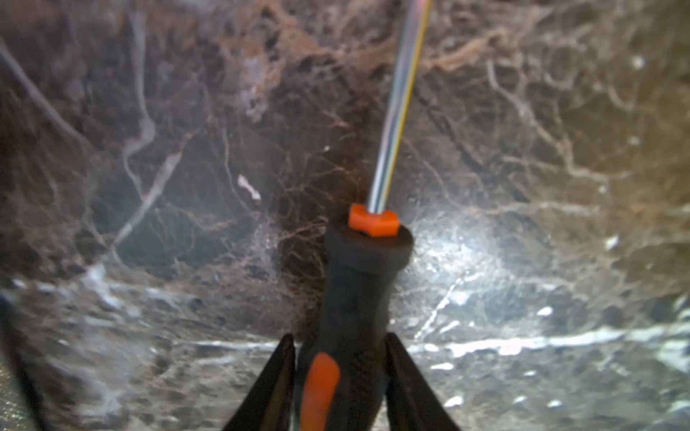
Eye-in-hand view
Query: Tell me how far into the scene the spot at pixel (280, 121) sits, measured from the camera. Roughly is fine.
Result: Approx. 65 millimetres.
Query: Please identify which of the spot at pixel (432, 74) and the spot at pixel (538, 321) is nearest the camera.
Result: The spot at pixel (432, 74).
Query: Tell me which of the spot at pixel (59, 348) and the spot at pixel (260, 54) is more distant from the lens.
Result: The spot at pixel (59, 348).
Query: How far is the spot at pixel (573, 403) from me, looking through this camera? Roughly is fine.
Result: Approx. 106 millimetres.
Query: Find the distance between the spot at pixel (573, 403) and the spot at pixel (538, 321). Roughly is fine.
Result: Approx. 53 millimetres.
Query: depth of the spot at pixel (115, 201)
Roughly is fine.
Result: Approx. 76 millimetres.
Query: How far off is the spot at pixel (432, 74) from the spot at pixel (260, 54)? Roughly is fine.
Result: Approx. 43 millimetres.
